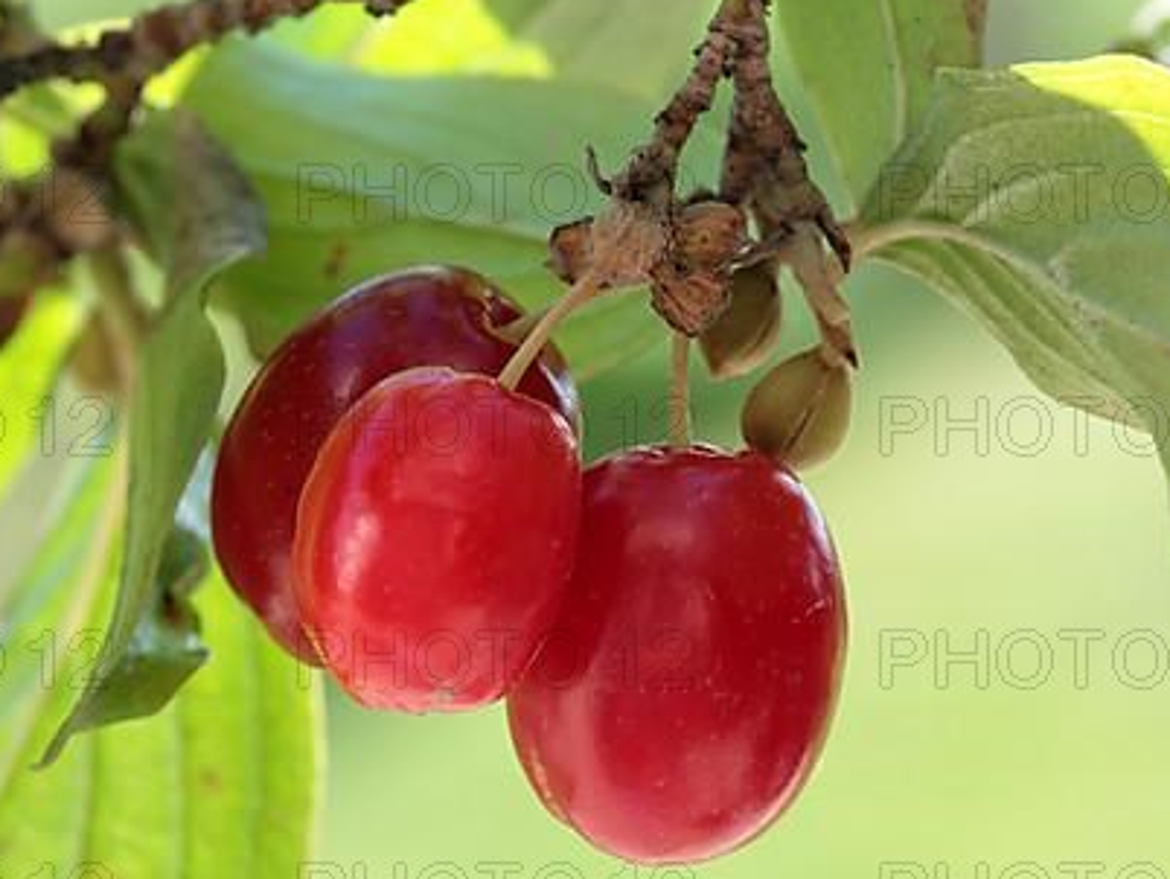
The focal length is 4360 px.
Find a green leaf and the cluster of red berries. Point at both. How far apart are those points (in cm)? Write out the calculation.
Green leaf: pixel (167, 423), depth ~ 21.0 cm
Cluster of red berries: pixel (534, 566), depth ~ 19.4 cm
Gap across the image ~ 1.9 cm
Depth gap = 21.0 - 19.4 = 1.6 cm
Total distance = sqrt(gap across the image**2 + depth gap**2) = sqrt(1.9**2 + 1.6**2) = 2.5 cm
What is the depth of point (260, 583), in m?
0.207
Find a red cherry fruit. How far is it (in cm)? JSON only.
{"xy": [685, 656], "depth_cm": 19.8}
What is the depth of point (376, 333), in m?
0.205
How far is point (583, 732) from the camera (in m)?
0.199
